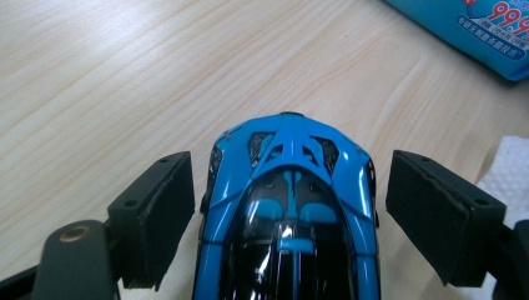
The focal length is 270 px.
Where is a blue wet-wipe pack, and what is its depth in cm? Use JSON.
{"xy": [482, 25], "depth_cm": 15.2}
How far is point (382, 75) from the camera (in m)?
0.16
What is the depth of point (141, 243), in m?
0.06
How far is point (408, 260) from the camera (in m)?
0.12
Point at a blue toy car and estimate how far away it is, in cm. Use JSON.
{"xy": [288, 246], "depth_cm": 8.4}
